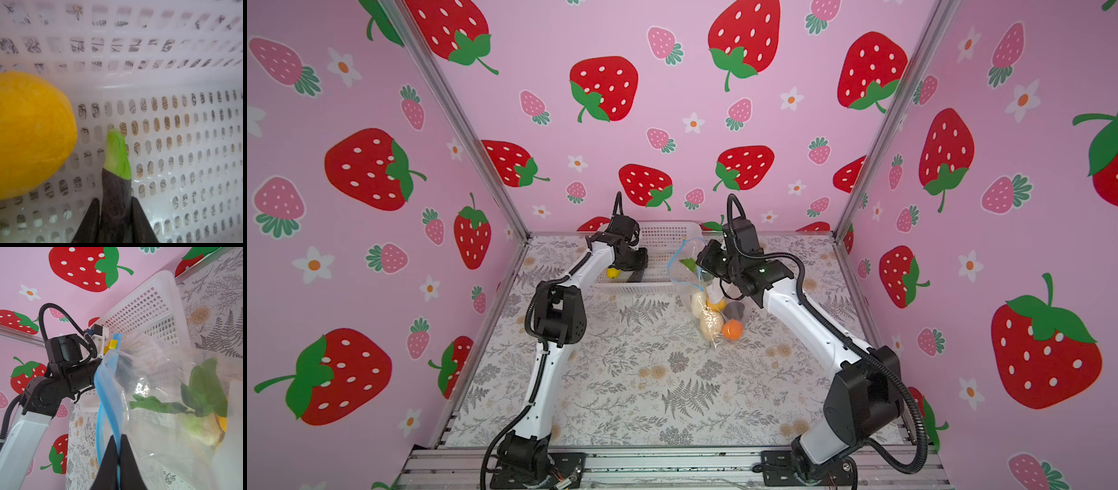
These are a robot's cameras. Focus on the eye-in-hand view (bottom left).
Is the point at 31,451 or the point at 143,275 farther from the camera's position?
the point at 143,275

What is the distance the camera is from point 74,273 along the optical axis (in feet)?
1.273

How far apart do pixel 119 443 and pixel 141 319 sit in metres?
0.359

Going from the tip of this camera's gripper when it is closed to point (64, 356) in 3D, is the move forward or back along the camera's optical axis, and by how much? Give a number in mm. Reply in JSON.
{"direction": "forward", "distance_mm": 193}

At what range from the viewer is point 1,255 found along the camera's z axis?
33.4cm

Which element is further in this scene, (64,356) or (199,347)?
(199,347)

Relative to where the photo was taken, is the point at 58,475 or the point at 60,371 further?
the point at 58,475

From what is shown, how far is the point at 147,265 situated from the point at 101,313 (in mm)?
241

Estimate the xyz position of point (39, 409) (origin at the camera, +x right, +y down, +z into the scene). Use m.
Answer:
(-0.152, 0.070, 0.249)

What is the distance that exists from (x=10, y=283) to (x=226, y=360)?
61.0 cm

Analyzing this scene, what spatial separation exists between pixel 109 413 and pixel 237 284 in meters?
0.364

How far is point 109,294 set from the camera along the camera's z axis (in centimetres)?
45.8

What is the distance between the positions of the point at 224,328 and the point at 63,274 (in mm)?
437

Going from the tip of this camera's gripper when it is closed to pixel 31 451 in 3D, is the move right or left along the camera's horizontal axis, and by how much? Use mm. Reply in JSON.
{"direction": "left", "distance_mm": 161}

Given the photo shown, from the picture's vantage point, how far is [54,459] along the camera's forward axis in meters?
0.654

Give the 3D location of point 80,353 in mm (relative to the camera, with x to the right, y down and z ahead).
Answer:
(-94, -33, 312)

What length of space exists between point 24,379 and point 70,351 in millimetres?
490

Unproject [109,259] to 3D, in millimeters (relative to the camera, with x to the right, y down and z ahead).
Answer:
(-32, -271, 354)

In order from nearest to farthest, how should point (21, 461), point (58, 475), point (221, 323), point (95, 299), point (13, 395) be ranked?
point (21, 461) < point (221, 323) < point (95, 299) < point (13, 395) < point (58, 475)

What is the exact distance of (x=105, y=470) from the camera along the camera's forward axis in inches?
2.57

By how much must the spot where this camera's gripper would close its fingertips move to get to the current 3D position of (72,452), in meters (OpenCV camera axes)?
(-0.219, 0.305, 0.520)

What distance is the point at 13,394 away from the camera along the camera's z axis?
23.34 inches

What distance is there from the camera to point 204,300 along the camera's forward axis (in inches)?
12.60

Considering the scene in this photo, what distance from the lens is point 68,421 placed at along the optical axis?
73.7 cm

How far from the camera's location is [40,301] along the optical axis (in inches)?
18.85

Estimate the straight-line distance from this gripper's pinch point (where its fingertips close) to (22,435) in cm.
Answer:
23.0

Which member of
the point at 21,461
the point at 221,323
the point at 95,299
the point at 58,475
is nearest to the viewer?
the point at 21,461
